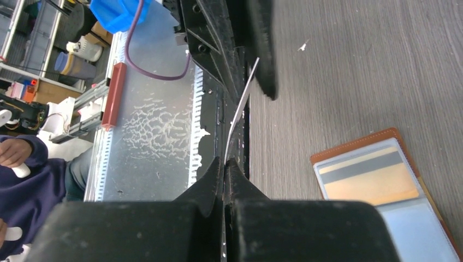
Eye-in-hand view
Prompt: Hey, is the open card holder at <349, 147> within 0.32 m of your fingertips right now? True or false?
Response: true

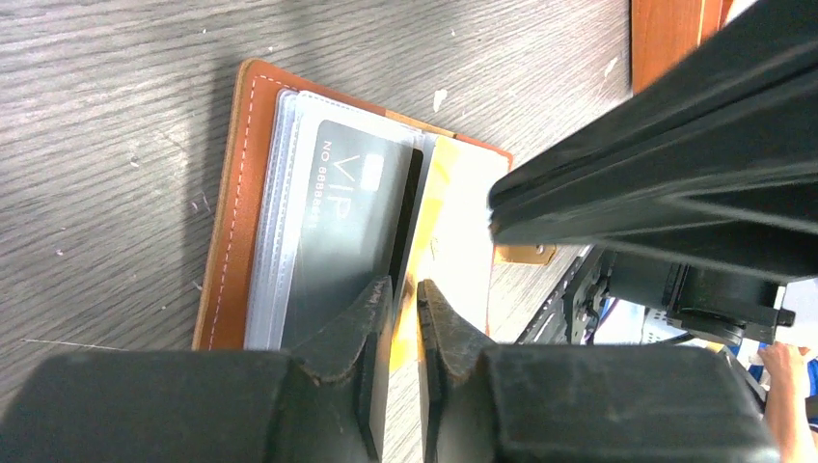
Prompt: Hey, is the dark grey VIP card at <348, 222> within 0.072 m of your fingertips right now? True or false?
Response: true

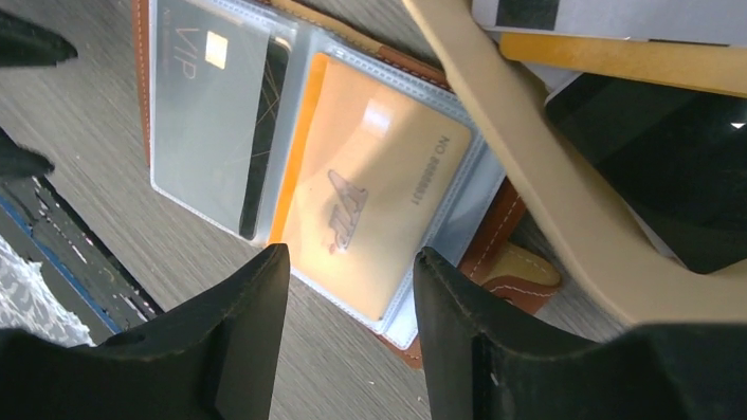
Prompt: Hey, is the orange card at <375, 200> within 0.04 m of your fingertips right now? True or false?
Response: true

